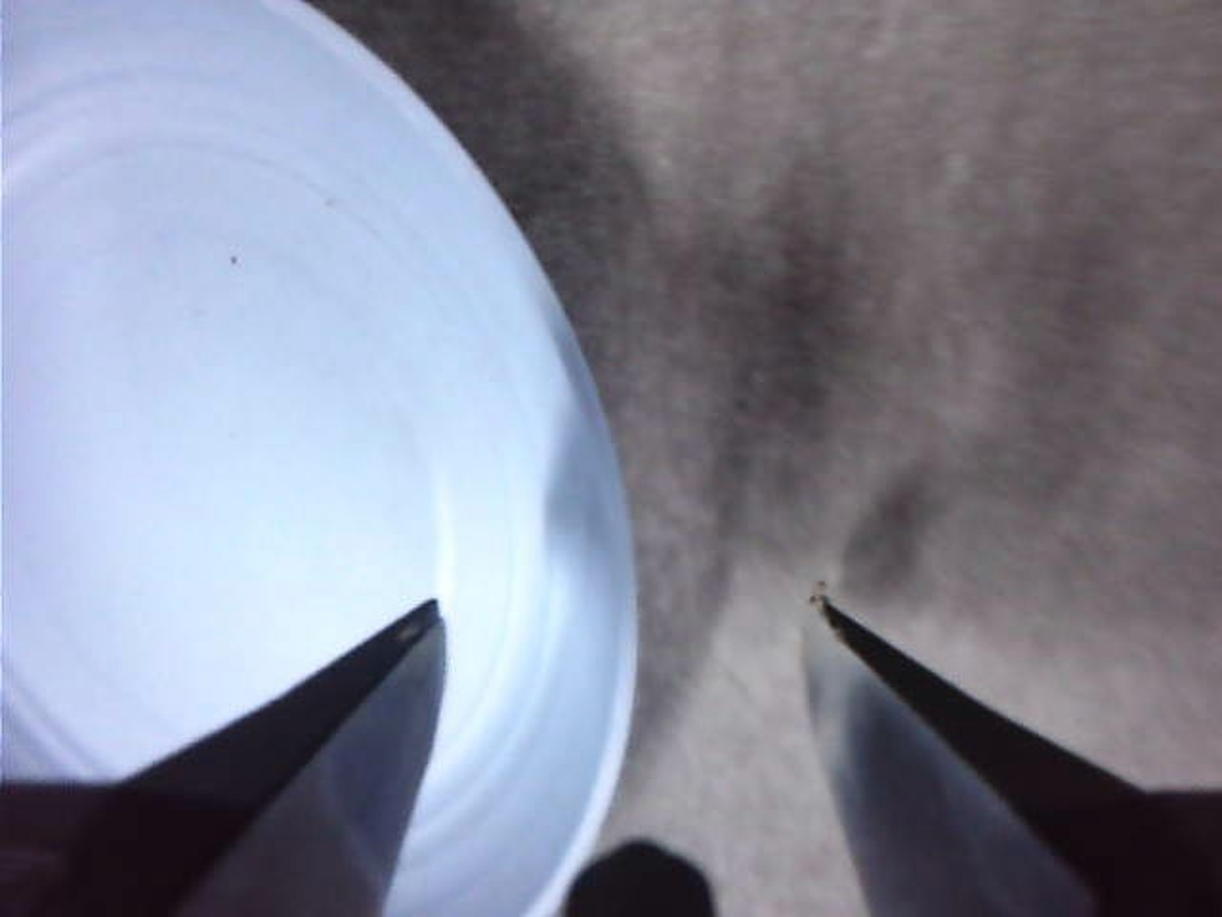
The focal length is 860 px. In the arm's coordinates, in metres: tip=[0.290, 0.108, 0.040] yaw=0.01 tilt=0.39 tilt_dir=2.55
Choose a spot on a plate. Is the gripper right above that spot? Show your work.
Plate: pixel (302, 411)
Going straight down, the gripper lands at: (688, 595)
Error right in the image ≈ -0.074 m
Error up in the image ≈ 0.030 m
Image right, in the arm's axes = (cos(yaw), sin(yaw)) = (cos(0.01), sin(0.01)) = (1.000, 0.010)
Image up, in the arm's axes = (-sin(yaw), cos(yaw)) = (-0.010, 1.000)
Move = error right × image right + error up × image up = -0.074 × (1.000, 0.010) + 0.030 × (-0.010, 1.000) = (-0.074, 0.029) m
Goal = tip + move = (0.290, 0.108) + (-0.074, 0.029) = (0.216, 0.137) m
Length of the move = √((-0.074)² + 0.029²) = 0.079 m
Lined up (within 0.02 m)? 0.079 ≥ 0.02, so no
